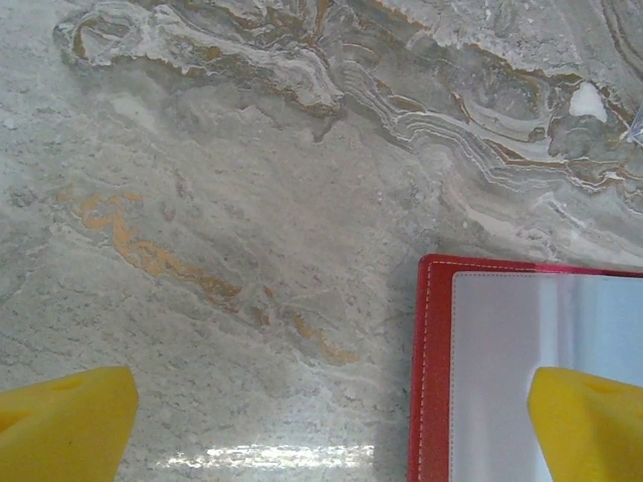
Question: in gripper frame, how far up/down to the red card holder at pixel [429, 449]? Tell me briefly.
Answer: Go 6.1 centimeters down.

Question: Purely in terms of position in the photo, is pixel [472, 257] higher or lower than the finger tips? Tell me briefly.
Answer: Pixel [472, 257] is higher in the photo.

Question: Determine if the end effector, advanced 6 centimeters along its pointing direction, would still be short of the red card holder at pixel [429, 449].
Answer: no

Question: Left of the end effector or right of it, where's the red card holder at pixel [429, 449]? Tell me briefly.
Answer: Pretty sure it's right.

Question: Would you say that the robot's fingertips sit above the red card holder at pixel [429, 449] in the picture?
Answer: Yes.

